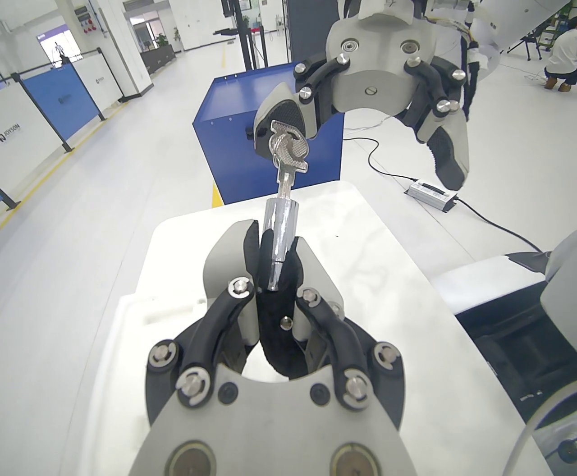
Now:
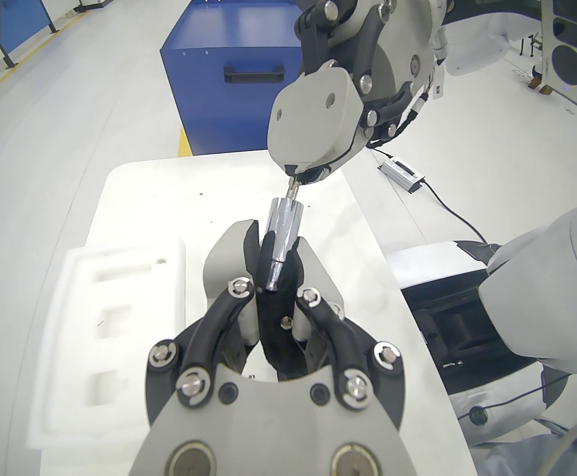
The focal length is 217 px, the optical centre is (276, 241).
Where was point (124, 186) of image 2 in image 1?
[168, 238]
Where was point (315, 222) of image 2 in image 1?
[341, 250]
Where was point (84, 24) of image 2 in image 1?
[128, 111]
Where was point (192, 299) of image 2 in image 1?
hidden
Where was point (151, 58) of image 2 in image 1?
[186, 132]
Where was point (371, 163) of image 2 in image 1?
[397, 190]
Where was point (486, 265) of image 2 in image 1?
[544, 274]
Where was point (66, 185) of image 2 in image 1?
[118, 245]
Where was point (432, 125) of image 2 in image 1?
hidden
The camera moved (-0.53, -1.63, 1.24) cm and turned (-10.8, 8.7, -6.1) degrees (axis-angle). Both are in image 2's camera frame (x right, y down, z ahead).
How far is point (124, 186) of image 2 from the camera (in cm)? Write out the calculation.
Match in image 1: (168, 238)
Lens distortion: small
Corrected for the turn = (168, 238) rotated by (10.8, -8.7, 6.1) degrees = (123, 179)
Parallax in y = 179 - 186 = -7 px, too small to triangulate
Depth by eye ≈ 51.7 cm
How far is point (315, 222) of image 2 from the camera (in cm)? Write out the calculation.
Match in image 1: (341, 250)
Lens distortion: small
Corrected for the turn = (341, 250) rotated by (10.8, -8.7, 6.1) degrees = (308, 214)
Parallax in y = 214 - 222 = -8 px, too small to triangulate
Depth by eye ≈ 47.9 cm
